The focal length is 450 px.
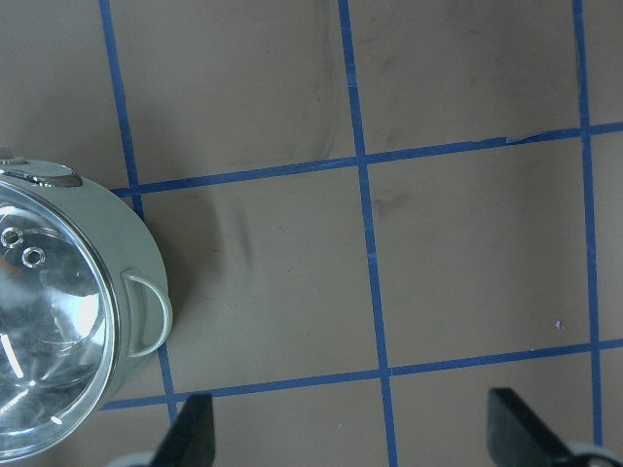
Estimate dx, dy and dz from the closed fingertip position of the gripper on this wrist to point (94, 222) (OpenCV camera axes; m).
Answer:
(-0.200, -0.067, 0.223)

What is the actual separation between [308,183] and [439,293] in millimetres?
187

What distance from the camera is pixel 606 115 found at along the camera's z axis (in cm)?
46.8

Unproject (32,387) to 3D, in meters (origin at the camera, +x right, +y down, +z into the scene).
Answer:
(-0.274, 0.151, 0.430)

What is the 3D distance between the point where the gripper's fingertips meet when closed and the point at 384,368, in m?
0.364

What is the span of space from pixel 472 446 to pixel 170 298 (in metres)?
0.382

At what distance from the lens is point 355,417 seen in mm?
512

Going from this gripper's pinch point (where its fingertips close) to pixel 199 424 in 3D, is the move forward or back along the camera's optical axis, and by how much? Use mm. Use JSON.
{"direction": "back", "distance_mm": 32}

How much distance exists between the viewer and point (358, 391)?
1.667 feet

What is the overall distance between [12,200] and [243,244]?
0.698ft

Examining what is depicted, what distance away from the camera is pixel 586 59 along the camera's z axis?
460 mm

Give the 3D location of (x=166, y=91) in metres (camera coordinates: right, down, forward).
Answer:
(-0.156, -0.144, 0.466)

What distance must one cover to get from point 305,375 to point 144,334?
19.1 cm

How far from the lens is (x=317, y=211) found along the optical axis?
0.482m

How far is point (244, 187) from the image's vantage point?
0.479 meters

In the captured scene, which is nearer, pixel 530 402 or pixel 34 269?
pixel 34 269

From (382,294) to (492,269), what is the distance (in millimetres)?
122

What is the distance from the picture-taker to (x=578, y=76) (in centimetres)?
46.2

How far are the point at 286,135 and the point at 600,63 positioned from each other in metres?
0.332

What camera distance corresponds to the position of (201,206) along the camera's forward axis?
48.2 cm

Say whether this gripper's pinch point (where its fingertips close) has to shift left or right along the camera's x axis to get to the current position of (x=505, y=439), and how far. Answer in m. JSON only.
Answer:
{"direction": "right", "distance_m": 0.044}

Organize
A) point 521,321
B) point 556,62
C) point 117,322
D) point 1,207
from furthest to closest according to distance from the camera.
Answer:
point 521,321, point 556,62, point 1,207, point 117,322

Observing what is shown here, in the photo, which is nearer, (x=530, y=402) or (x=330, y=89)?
(x=330, y=89)

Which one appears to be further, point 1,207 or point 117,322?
point 1,207

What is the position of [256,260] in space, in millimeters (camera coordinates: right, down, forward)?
(-66, 32, 489)

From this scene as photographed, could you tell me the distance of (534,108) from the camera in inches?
18.38

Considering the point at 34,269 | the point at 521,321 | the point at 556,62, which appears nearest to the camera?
the point at 34,269
